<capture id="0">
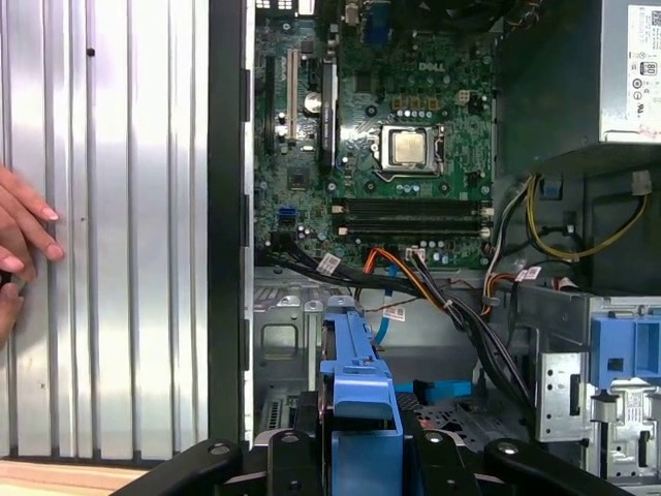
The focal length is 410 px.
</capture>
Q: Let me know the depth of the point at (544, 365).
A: 27.3 centimeters or so.
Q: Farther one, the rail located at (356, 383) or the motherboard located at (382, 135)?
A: Farther: the motherboard
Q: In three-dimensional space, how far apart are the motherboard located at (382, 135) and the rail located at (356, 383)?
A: Close to 32.2 centimeters.
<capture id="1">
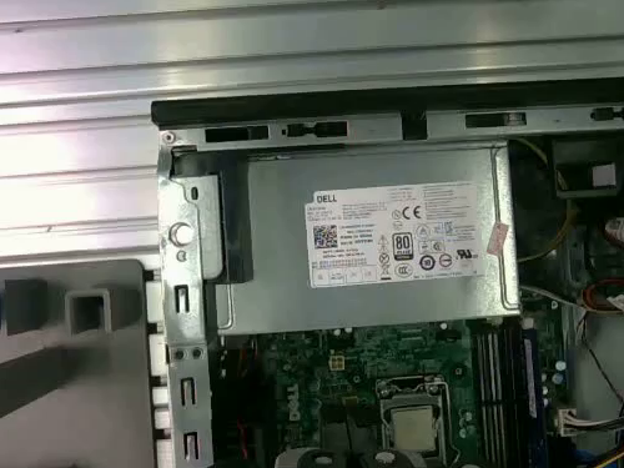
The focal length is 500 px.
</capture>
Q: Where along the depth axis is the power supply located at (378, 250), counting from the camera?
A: Roughly 22.1 centimeters from the viewpoint.
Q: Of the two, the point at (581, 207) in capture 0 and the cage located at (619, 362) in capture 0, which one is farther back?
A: Looks like the point at (581, 207) in capture 0.
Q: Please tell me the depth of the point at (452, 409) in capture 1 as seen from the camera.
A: The camera is 35.7 centimeters from the point at (452, 409) in capture 1.
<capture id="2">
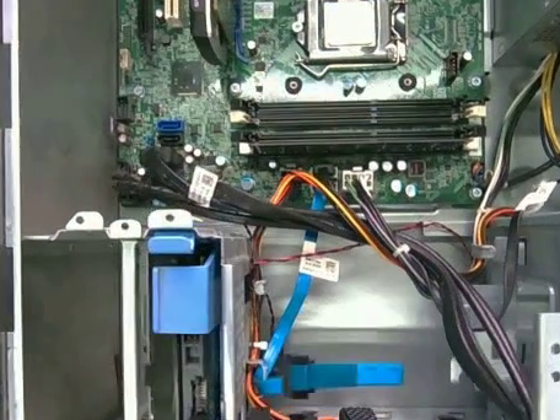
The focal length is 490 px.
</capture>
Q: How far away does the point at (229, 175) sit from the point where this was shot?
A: That's 32.8 centimeters.
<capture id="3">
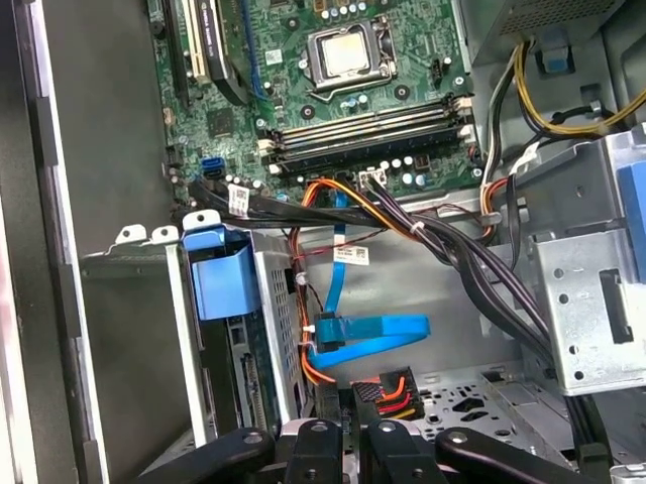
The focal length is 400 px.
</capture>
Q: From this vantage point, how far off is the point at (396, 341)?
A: Somewhere near 20.7 centimeters.
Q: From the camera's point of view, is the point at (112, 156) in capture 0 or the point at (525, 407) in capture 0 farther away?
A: I'd go with the point at (112, 156) in capture 0.
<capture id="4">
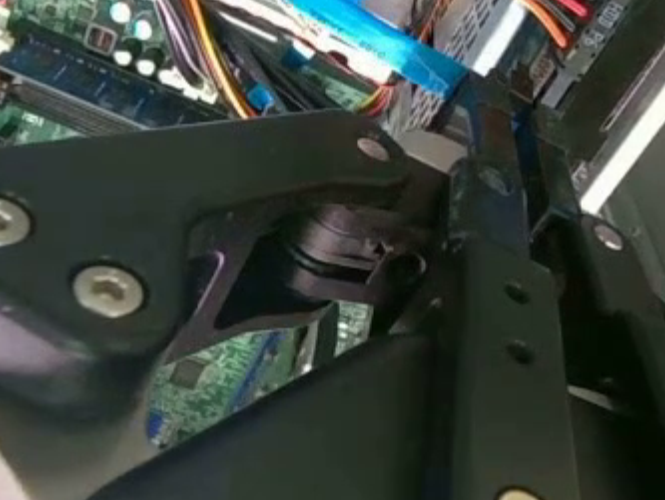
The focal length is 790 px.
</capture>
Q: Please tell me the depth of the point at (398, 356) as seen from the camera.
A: About 8.7 centimeters from the camera.
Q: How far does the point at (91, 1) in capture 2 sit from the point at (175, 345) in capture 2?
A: The distance is about 22.6 centimeters.
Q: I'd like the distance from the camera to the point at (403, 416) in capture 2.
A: Looks like 32.9 centimeters.
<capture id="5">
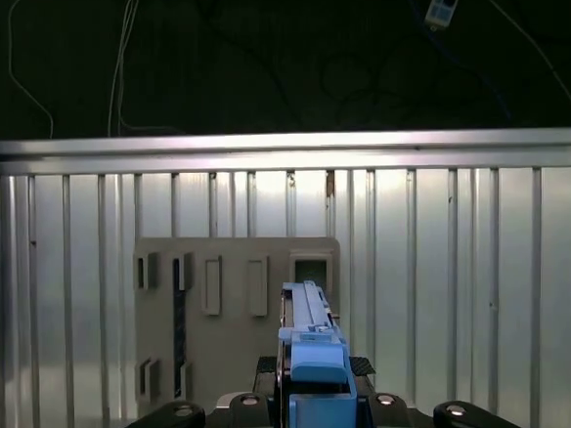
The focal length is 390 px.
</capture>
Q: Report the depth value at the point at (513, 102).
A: I'd estimate 117.6 centimeters.
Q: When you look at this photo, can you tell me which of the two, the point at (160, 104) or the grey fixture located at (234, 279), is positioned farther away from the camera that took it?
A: That would be the point at (160, 104).
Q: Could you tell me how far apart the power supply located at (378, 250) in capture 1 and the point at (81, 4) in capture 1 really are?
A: Approximately 32.1 centimeters.
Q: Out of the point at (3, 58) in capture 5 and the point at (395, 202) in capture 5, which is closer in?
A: Pretty sure it's the point at (395, 202) in capture 5.
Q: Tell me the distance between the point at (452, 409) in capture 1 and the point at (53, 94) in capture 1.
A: I get 38.2 centimeters.
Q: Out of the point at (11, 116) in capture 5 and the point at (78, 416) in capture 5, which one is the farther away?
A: The point at (11, 116) in capture 5 sits farther back.
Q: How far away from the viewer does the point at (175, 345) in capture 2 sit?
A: Close to 19.0 centimeters.
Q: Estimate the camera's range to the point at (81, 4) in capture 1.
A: 38.1 centimeters from the camera.
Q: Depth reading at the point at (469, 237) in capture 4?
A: Its depth is about 10.1 centimeters.
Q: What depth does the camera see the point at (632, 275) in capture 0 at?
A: 37.2 centimeters, roughly.
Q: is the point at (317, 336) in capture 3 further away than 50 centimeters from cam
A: no
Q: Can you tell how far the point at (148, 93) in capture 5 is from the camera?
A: Close to 127.4 centimeters.
